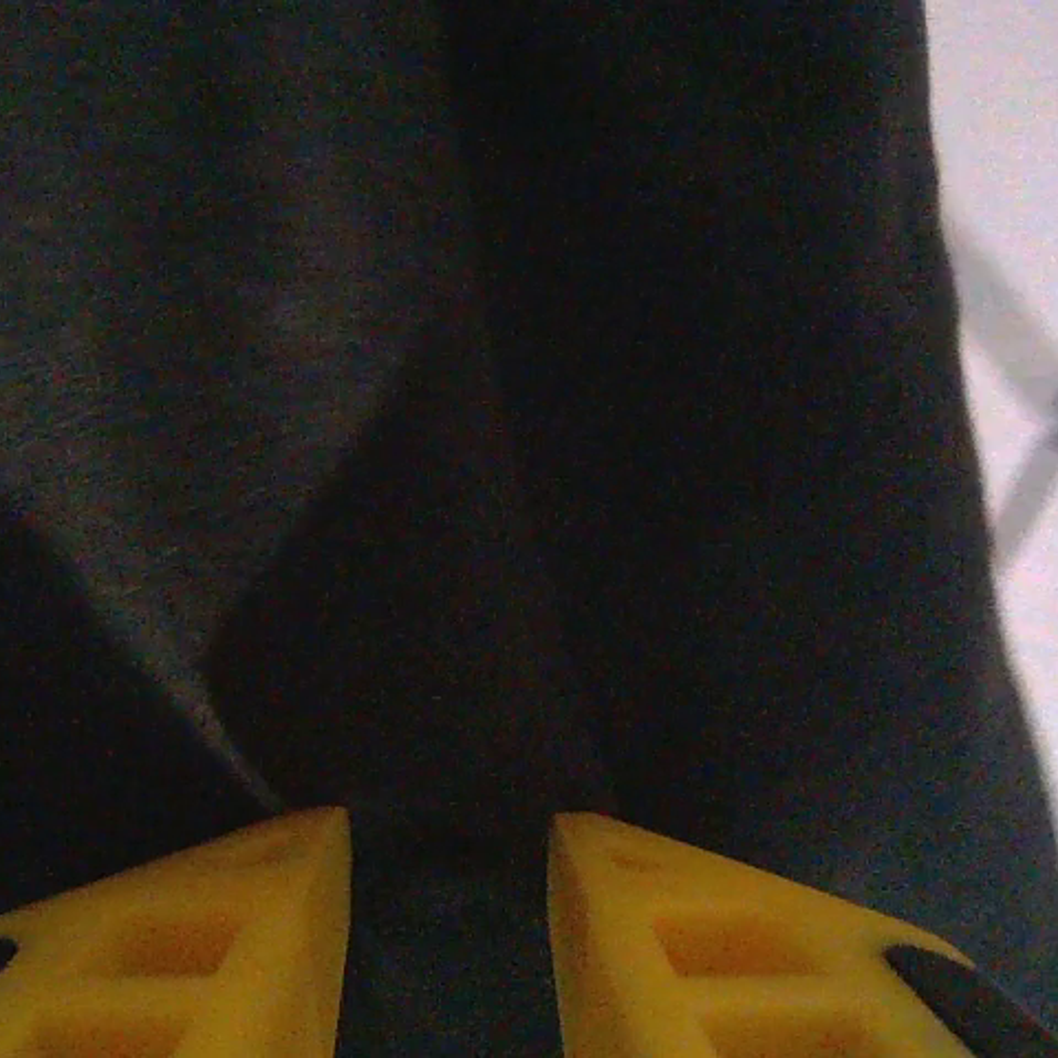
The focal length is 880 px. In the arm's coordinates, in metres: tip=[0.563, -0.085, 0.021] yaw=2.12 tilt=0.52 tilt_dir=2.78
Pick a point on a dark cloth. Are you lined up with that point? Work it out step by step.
Dark cloth: pixel (175, 329)
Spot straight below the gripper: (408, 807)
Offset right in the picture ≈ -0.024 m
Offset up in the picture ≈ 0.055 m
Picture right, in the arm's axes = (cos(yaw), sin(yaw)) = (cos(2.12), sin(2.12)) = (-0.522, 0.853)
Picture up, in the arm's axes = (-sin(yaw), cos(yaw)) = (-0.853, -0.522)
Move = offset right × picture right + offset up × picture up = -0.024 × (-0.522, 0.853) + 0.055 × (-0.853, -0.522) = (-0.034, -0.049) m
Target = tip + move = (0.563, -0.085) + (-0.034, -0.049) = (0.529, -0.134) m
Length of the move = √((-0.034)² + (-0.049)²) = 0.060 m
Lined up (within 0.02 m)? 0.060 ≥ 0.02, so no
